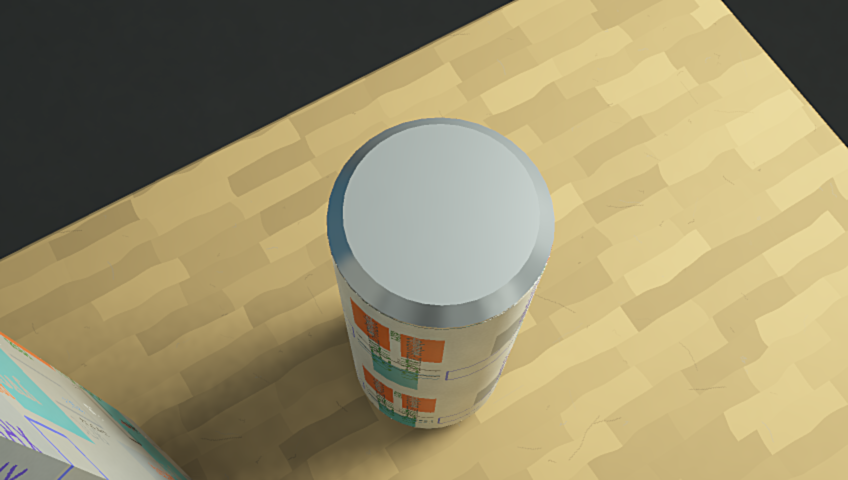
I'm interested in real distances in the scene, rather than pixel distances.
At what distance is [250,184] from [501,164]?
168 mm

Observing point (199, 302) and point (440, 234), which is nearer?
point (440, 234)

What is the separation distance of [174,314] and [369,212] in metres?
0.15

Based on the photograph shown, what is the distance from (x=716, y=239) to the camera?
0.35 meters

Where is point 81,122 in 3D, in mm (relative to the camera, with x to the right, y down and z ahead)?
(-431, -148, 1157)

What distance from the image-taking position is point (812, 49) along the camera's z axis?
47.90 inches

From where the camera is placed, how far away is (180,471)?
30.3 centimetres

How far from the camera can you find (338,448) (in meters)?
0.32

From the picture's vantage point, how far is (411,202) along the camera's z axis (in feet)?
0.69

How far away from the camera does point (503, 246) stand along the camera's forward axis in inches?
8.13

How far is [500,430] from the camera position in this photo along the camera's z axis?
12.79 inches

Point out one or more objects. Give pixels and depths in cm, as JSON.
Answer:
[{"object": "can", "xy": [436, 263], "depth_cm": 20.5}]

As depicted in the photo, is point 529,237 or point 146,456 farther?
point 146,456

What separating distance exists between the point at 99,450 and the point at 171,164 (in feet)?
3.27

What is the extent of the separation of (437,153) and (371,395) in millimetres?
122

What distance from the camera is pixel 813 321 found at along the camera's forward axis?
342 mm

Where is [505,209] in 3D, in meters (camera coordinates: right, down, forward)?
(0.019, -0.007, 0.210)

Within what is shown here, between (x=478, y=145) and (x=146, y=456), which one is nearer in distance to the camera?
(x=478, y=145)
